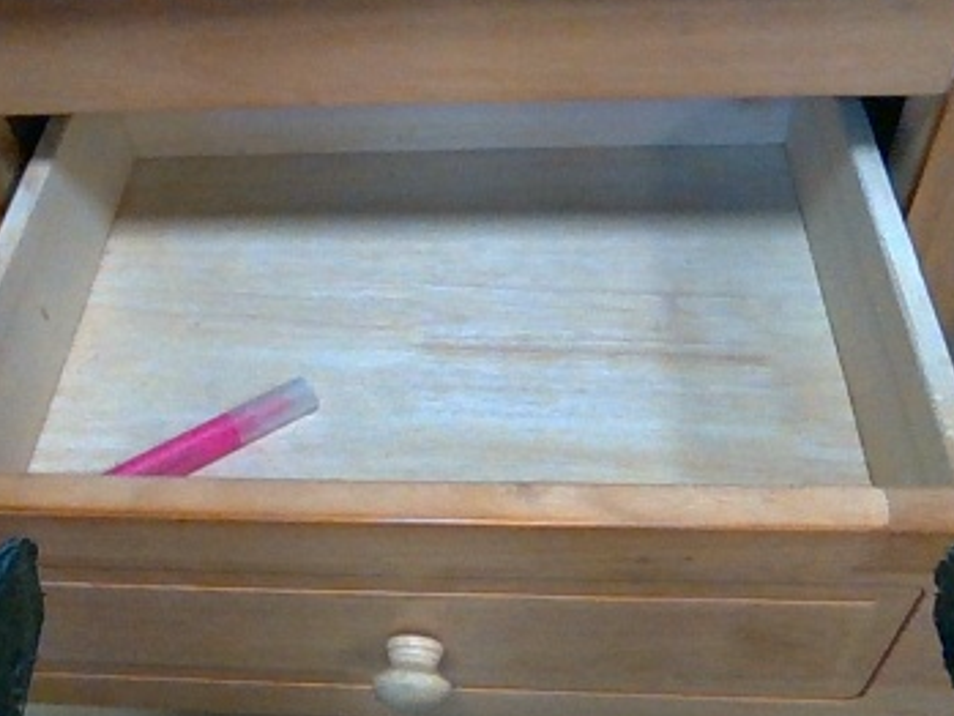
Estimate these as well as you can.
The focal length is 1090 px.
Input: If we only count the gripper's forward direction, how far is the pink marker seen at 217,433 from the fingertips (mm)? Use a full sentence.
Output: Counting only the direction the gripper points, the pink marker seen at 217,433 is ahead of the jaw tips by 278 mm.
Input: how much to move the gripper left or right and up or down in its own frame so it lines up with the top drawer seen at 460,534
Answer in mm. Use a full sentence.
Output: The in-plane displacement from the gripper axis to the top drawer seen at 460,534 amounts to 13 mm right and 125 mm down.
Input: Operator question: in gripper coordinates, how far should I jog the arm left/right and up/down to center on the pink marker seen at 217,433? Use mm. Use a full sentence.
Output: To center the pink marker seen at 217,433 on the tool axis, the gripper moves 73 mm left and 186 mm down.
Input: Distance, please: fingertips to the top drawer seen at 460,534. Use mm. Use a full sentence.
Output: Measured at the fingertips, my distance to the top drawer seen at 460,534 is 194 mm.
